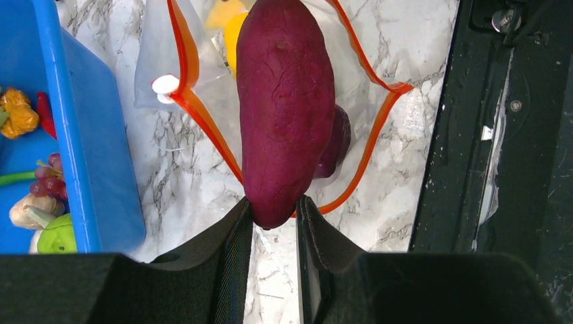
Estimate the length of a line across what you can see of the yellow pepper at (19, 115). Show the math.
Actual size ~ 5.8 cm
Edge pixels: (19, 90), (19, 136)
Apparent size = 136 - 90 = 46 px
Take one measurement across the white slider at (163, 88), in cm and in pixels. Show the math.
Actual size ~ 1.6 cm
Edge pixels: (160, 102), (168, 74)
Apparent size = sqrt((168 - 160)**2 + (102 - 74)**2) = 29 px
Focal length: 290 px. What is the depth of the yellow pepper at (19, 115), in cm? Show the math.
Depth = focal length * actual size / apparent size = 290 * 5.8 / 46 = 36.6 cm
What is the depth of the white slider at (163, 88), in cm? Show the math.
Depth = focal length * actual size / apparent size = 290 * 1.6 / 29 = 16.0 cm
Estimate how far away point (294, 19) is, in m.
0.124
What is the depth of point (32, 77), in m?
0.377
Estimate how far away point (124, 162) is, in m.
0.352
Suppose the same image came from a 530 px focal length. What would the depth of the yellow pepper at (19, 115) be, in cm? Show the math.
Depth = focal length * actual size / apparent size = 530 * 5.8 / 46 = 66.8 cm
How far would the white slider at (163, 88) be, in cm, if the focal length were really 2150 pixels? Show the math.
Depth = focal length * actual size / apparent size = 2150 * 1.6 / 29 = 118.6 cm
